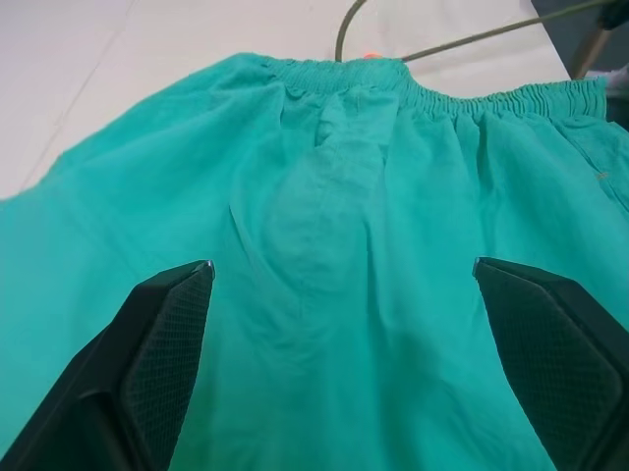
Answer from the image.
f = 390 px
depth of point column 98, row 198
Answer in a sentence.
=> From the viewpoint of this photo, point column 98, row 198 is 0.192 m away.
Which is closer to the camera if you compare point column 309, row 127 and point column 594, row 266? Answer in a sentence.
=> Looking at point column 309, row 127 and point column 594, row 266, what sits nearer the lens is point column 594, row 266.
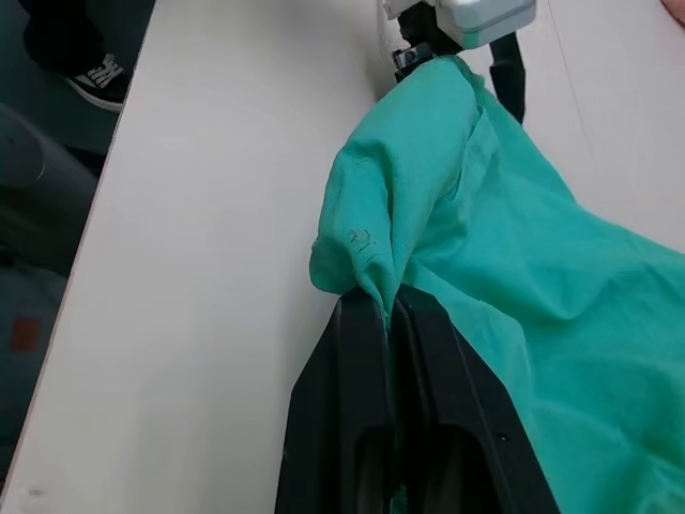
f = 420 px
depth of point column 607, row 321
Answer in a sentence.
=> From the viewpoint of this photo, point column 607, row 321 is 0.166 m away.
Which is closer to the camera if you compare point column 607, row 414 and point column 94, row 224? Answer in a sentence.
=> Looking at point column 607, row 414 and point column 94, row 224, what sits nearer the lens is point column 607, row 414.
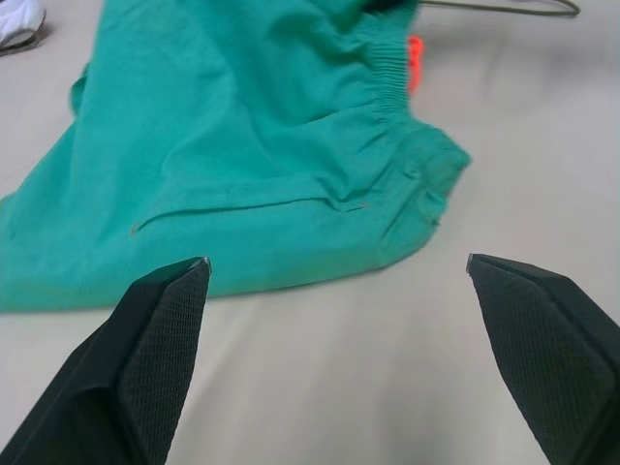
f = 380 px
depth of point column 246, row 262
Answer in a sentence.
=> From the viewpoint of this photo, point column 246, row 262 is 0.181 m away.
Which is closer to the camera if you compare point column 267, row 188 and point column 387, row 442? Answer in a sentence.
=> Looking at point column 267, row 188 and point column 387, row 442, what sits nearer the lens is point column 387, row 442.
